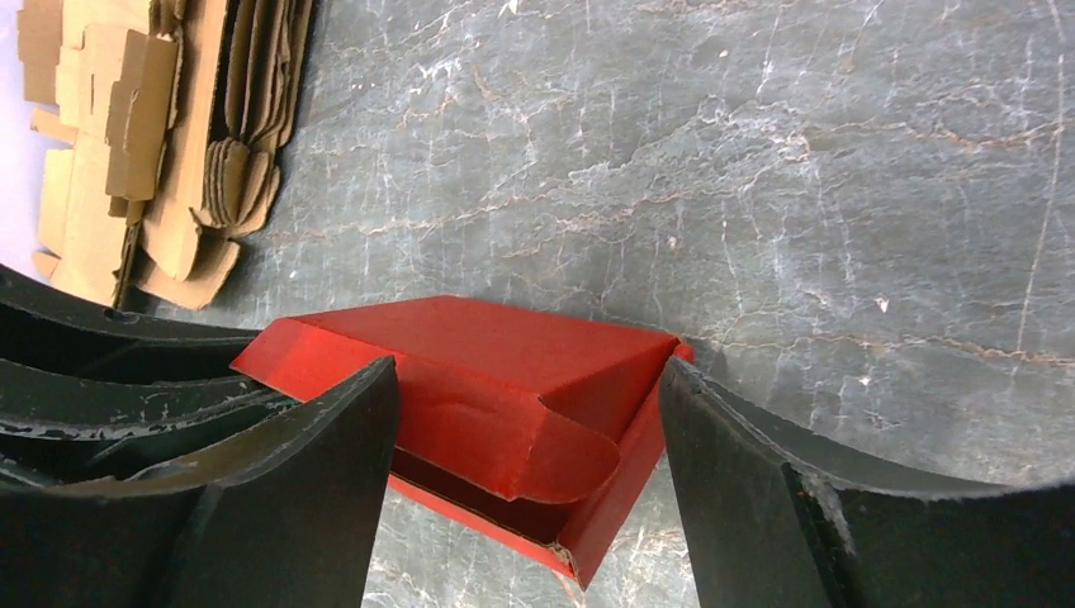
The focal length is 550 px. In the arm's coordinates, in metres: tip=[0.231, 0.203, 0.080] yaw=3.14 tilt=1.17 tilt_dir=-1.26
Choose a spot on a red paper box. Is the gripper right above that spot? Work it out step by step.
Red paper box: at (531, 440)
Going straight down, the gripper lands at: (528, 367)
Gap right in the image ≈ 0.015 m
Gap up in the image ≈ -0.018 m
Image right, in the arm's axes = (cos(yaw), sin(yaw)) = (cos(3.14), sin(3.14)) = (-1.000, 0.002)
Image up, in the arm's axes = (-sin(yaw), cos(yaw)) = (-0.002, -1.000)
Move = gap right × image right + gap up × image up = 0.015 × (-1.000, 0.002) + (-0.018) × (-0.002, -1.000) = (-0.015, 0.018) m
New position = tip + move = (0.231, 0.203) + (-0.015, 0.018) = (0.216, 0.221) m
Length of the move = √((-0.015)² + 0.018²) = 0.023 m
Lined up (within 0.02 m)? 0.023 ≥ 0.02, so no
